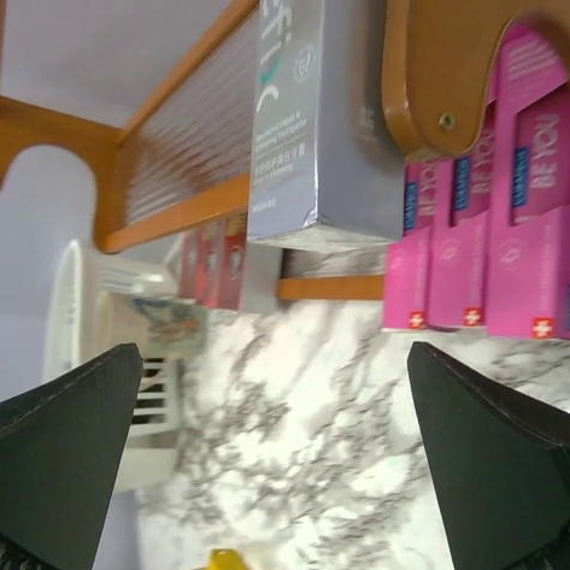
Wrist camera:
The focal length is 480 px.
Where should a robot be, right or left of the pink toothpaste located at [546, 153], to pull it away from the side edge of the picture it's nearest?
Left
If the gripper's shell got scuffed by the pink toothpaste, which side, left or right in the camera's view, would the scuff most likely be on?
Right
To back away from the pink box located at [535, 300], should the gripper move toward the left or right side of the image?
Left
